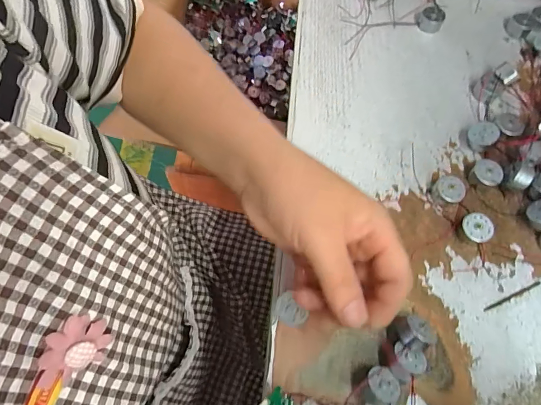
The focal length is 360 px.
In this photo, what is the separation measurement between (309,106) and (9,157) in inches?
9.58

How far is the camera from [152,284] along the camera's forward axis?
23.0 cm

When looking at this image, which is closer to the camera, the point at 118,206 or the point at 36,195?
the point at 36,195

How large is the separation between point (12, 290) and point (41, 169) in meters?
0.057

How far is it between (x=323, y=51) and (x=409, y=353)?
28.2 cm

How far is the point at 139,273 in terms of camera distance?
220 millimetres

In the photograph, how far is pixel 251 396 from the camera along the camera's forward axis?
428 millimetres

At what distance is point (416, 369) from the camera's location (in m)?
0.241

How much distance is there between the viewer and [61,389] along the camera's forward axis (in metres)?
0.186

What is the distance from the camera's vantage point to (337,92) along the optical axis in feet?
1.118

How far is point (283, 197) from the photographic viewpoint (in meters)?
0.203

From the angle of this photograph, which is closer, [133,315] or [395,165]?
[133,315]

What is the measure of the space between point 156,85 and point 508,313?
0.315 m

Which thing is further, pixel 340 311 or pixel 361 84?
pixel 361 84

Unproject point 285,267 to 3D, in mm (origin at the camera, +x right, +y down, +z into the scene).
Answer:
(12, 51, 280)

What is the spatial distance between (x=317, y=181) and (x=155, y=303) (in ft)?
0.433

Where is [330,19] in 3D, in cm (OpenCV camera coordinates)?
(6.1, -18.9, 37.0)

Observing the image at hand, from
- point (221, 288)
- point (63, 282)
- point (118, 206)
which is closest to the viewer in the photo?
point (63, 282)

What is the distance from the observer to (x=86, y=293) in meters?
0.190

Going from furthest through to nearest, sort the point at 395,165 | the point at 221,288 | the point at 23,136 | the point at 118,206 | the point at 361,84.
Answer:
the point at 221,288 > the point at 361,84 > the point at 395,165 > the point at 118,206 > the point at 23,136

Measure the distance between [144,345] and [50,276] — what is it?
0.084m

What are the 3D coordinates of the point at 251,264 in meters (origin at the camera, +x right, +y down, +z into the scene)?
(-0.023, 0.076, 0.439)

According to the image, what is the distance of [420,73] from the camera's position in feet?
1.155
